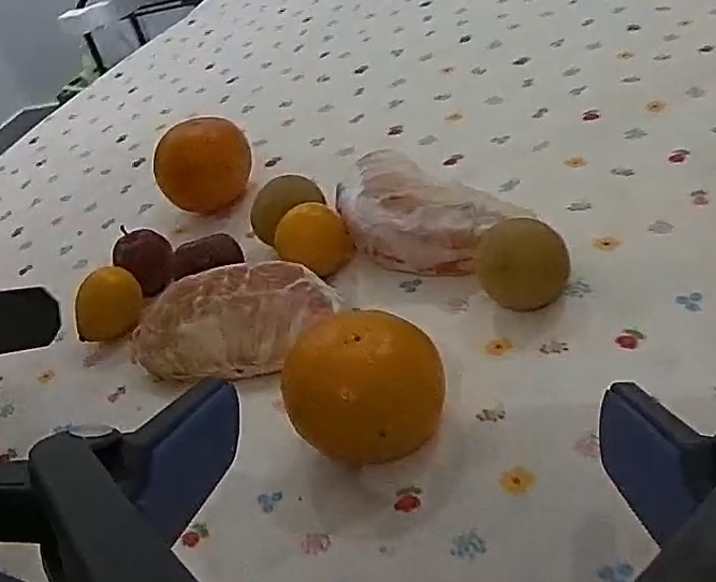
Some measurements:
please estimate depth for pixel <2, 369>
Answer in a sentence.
The depth of pixel <2, 369> is 29.0 cm.
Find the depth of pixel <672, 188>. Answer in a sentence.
The estimated depth of pixel <672, 188> from the camera is 24.8 cm.
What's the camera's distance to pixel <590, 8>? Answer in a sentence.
The scene depth at pixel <590, 8> is 38.4 cm.
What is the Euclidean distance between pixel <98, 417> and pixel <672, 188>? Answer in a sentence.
As the crow flies, pixel <98, 417> to pixel <672, 188> is 20.2 cm.
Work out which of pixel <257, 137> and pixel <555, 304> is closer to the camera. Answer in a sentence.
The nearer to the camera, of pixel <257, 137> and pixel <555, 304>, is pixel <555, 304>.
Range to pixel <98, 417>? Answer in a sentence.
Pixel <98, 417> has a depth from the camera of 25.1 cm.
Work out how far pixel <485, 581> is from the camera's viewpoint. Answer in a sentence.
The scene depth at pixel <485, 581> is 16.4 cm.
